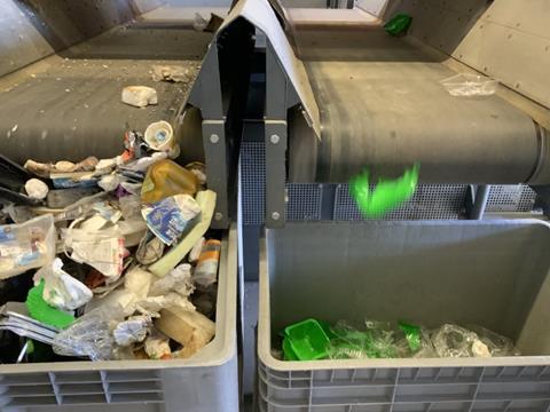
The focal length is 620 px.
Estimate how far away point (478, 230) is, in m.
2.554
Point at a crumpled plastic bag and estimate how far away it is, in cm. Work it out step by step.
Pixel: (91, 334)
Edge pixels: (57, 354), (123, 315)
Size in the image = sqrt((123 - 57)^2 + (354 - 315)^2) = 77 px
True size ≈ 21.2 cm
Distance from the camera = focal length * true size / size in the image = 620 * 21.2 / 77 = 170.7 cm
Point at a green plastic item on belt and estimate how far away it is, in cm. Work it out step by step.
Pixel: (383, 192)
Edge pixels: (355, 200), (417, 182)
Size in the image = sqrt((417 - 355)^2 + (200 - 182)^2) = 65 px
True size ≈ 23.3 cm
Distance from the camera = focal length * true size / size in the image = 620 * 23.3 / 65 = 222.2 cm
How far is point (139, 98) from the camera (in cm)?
230.2
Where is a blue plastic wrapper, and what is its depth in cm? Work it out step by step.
Pixel: (171, 216)
Edge pixels: (151, 231), (194, 200)
Size in the image = sqrt((194 - 151)^2 + (231 - 200)^2) = 53 px
True size ≈ 16.2 cm
Distance from the camera = focal length * true size / size in the image = 620 * 16.2 / 53 = 189.5 cm
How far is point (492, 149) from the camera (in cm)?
205.5
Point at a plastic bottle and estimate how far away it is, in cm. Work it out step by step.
Pixel: (167, 181)
Edge pixels: (141, 188), (196, 177)
Size in the image = sqrt((196 - 141)^2 + (188 - 177)^2) = 56 px
True size ≈ 17.7 cm
Distance from the camera = focal length * true size / size in the image = 620 * 17.7 / 56 = 196.0 cm
